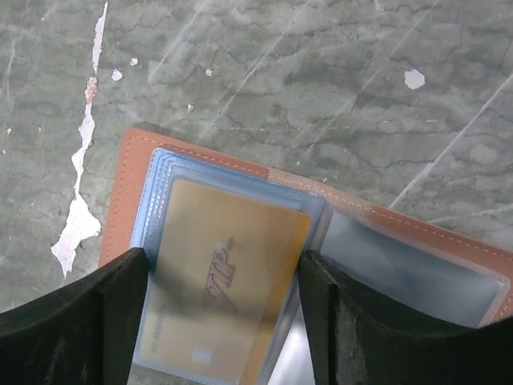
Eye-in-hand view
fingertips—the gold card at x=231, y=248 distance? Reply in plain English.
Straight-line range from the fingertips to the gold card at x=231, y=248: 0.3 centimetres.

